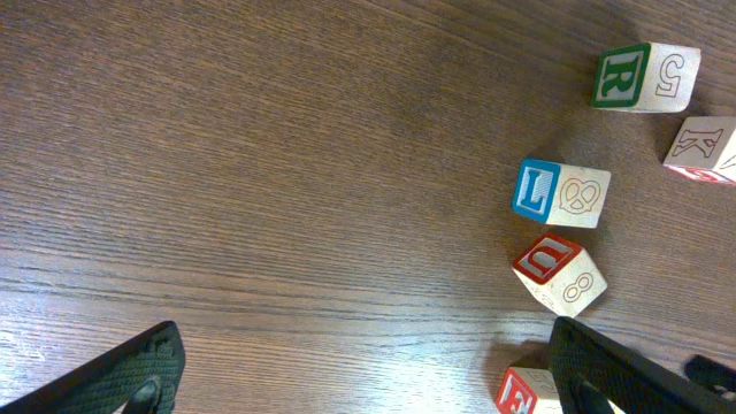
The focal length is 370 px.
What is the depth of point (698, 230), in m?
0.246
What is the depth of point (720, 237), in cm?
25.2
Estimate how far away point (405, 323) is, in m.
0.214
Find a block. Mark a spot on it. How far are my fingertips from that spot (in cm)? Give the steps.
Where the fingertips would meet: pixel (365, 340), depth ≈ 9.5 cm
Block: pixel (560, 189), depth ≈ 18.0 cm
Forward = object depth - fingertip depth = 18.0 - 9.5 = 8.5 cm
Right of the fingertips ≈ 9.3 cm
Down from the fingertips ≈ -4.3 cm
Distance = √(forward² + right² + down²) = √(8.5² + 9.3² + (-4.3)²) = 13.3 cm
